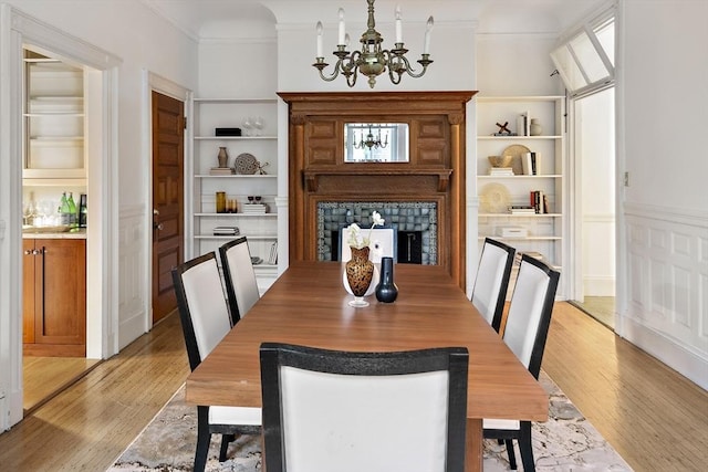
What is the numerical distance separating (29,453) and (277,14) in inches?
168

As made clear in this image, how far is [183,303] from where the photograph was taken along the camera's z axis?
1.95 m

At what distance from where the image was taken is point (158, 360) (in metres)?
3.86

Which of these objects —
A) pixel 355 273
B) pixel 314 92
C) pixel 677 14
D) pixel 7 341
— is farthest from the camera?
pixel 314 92

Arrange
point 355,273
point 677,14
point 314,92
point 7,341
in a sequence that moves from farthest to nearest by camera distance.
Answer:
point 314,92 → point 677,14 → point 7,341 → point 355,273

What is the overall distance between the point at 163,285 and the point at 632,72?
4.28 m

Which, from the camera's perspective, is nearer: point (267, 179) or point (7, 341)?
point (7, 341)

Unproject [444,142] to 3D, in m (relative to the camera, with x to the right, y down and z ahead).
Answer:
(0.86, -0.90, 5.30)

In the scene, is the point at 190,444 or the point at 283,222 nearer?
the point at 190,444

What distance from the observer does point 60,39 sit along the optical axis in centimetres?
325

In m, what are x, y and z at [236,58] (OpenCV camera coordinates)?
(-1.27, -1.92, 5.95)

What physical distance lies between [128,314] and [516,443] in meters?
3.06

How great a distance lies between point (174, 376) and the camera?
3.54 meters

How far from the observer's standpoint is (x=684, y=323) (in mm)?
3521

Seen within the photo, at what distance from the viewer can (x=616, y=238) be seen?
451cm

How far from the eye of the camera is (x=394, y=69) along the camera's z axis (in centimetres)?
299

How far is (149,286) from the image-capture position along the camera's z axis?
468 centimetres

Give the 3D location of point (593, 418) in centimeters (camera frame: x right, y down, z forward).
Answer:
(125, 95, 289)

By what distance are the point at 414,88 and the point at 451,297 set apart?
3.29 m

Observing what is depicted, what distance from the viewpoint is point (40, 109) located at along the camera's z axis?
14.1 ft

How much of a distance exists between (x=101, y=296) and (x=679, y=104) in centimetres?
406

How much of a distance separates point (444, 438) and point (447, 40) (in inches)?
189

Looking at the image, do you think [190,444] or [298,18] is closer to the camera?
[190,444]
